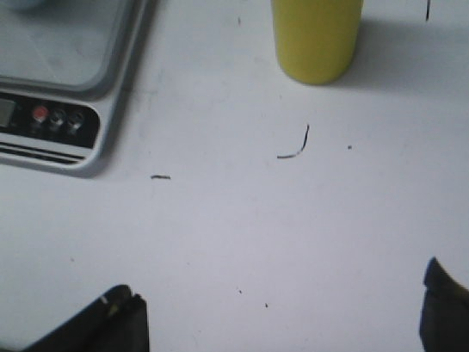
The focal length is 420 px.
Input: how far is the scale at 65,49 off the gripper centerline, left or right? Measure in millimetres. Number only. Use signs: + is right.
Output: -162
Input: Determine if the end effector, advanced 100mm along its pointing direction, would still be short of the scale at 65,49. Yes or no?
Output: yes
